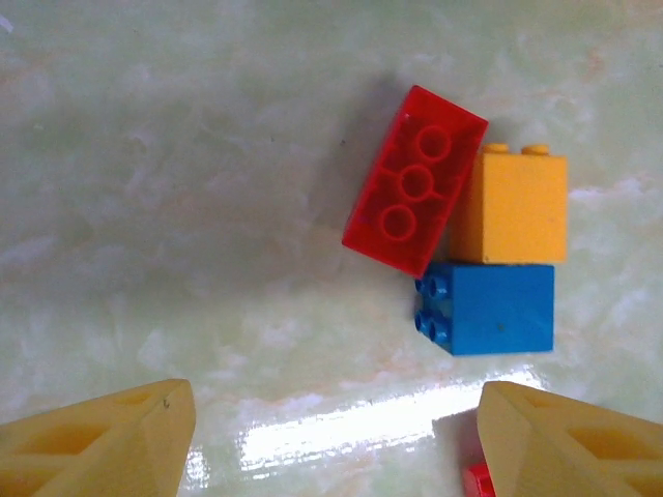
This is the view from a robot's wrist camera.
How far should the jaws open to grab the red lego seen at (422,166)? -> 0.033 m
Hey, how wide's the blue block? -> 0.031 m
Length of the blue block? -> 0.049 m
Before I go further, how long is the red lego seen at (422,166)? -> 0.063 m
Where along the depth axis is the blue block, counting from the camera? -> 0.143 m
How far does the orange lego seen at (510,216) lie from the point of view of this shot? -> 0.143 m
